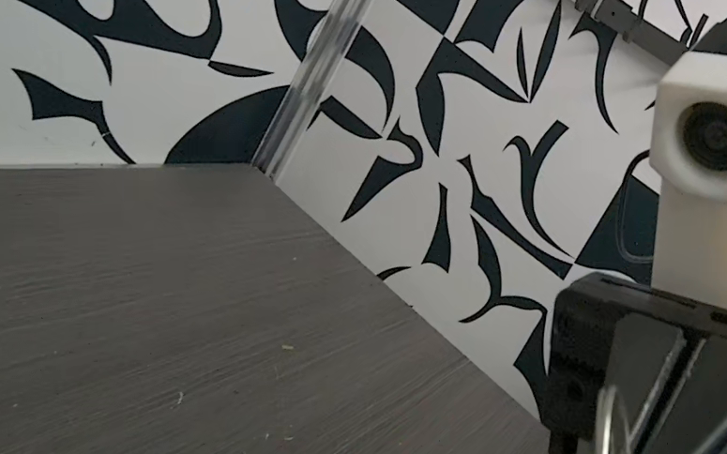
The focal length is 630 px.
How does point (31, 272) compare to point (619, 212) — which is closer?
point (31, 272)

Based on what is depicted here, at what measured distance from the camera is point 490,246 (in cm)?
87.2

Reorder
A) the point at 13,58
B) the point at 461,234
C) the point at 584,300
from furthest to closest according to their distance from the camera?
the point at 461,234 → the point at 13,58 → the point at 584,300

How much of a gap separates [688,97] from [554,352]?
0.091m

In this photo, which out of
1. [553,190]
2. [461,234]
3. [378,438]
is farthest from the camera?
[461,234]

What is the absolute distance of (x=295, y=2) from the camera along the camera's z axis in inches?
36.63

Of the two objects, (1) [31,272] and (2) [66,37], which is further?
(2) [66,37]

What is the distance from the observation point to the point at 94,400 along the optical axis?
58.1cm

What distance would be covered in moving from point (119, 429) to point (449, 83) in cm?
53.6

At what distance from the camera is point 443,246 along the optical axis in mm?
916

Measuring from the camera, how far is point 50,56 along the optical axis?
2.536ft

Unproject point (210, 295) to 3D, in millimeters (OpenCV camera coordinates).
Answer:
(-134, 59, 737)

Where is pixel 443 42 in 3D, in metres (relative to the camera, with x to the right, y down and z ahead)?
(0.112, -0.245, 0.898)

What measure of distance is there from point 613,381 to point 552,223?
688 mm

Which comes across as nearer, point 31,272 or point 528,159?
point 31,272

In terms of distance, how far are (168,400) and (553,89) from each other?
20.49 inches

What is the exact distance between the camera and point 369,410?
681 millimetres

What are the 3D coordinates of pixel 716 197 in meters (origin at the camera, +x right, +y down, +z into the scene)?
(0.088, -0.006, 0.143)

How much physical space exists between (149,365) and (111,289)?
0.309 feet

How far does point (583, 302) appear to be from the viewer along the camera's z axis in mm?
186

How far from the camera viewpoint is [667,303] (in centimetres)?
17.7

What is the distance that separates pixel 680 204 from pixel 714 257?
0.74 inches

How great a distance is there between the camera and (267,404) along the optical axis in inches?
25.06
